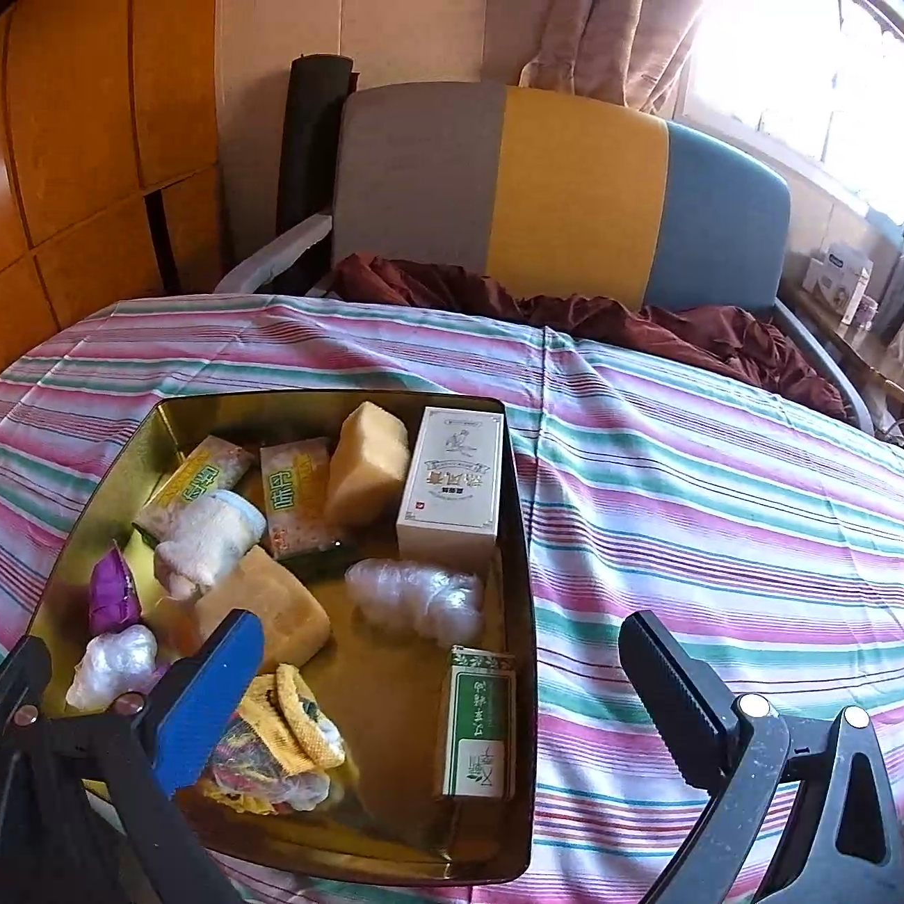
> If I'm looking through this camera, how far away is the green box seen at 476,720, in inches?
The depth is 6.3 in.
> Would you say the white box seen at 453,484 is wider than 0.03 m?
yes
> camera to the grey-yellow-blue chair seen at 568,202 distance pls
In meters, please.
Somewhere near 0.747 m.
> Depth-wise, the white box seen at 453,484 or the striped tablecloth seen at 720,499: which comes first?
The white box is nearer the lens.
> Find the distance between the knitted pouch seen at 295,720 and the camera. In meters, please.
Its depth is about 0.147 m.
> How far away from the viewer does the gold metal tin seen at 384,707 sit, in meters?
It's 0.200 m away.
